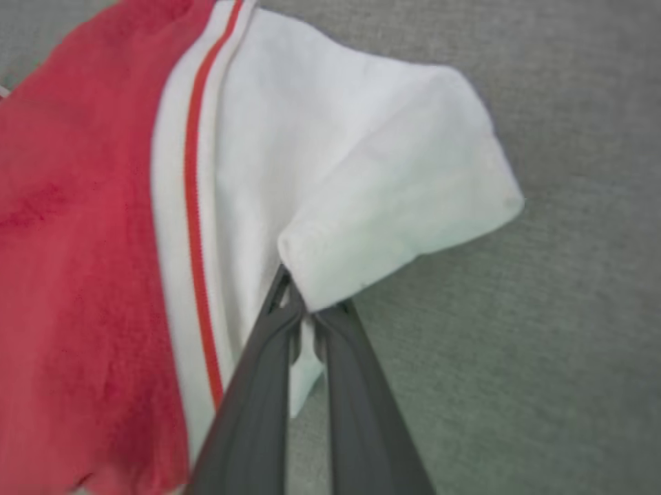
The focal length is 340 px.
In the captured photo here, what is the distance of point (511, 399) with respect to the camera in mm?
104

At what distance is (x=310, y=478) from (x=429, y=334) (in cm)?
6.5

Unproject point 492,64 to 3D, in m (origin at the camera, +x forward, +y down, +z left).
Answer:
(0.107, -0.058, -0.051)

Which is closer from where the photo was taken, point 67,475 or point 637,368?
point 67,475

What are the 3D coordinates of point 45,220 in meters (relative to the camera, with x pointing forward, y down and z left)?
(0.094, -0.008, 0.087)

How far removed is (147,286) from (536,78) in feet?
0.43

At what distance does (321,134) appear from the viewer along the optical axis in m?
0.10

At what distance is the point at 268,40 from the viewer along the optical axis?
0.10 metres

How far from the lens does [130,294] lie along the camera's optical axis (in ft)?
0.29

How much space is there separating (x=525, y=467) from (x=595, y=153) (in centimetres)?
9.6

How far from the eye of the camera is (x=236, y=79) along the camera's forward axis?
9.7cm

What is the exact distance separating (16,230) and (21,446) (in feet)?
0.20

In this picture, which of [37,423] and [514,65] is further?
[514,65]

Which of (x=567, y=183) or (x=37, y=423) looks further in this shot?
(x=567, y=183)

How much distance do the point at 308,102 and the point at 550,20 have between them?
0.262 feet

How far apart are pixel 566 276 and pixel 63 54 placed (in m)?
0.17

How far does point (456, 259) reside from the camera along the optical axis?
10.7 cm

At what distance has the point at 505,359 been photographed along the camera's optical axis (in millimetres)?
105

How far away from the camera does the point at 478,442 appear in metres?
0.11

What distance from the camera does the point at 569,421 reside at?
0.333 ft

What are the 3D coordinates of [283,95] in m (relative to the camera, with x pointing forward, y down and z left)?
(0.099, -0.046, 0.014)
